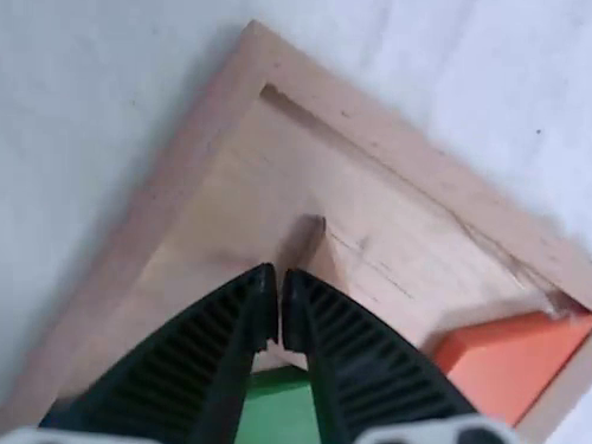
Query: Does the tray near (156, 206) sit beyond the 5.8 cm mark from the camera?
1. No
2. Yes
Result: 2
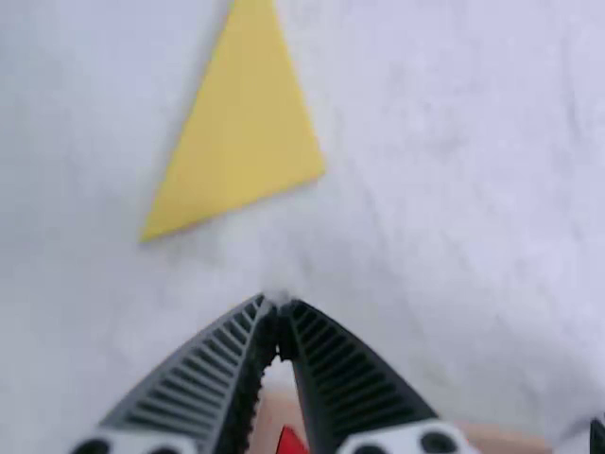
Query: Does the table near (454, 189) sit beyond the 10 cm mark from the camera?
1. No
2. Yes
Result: 2
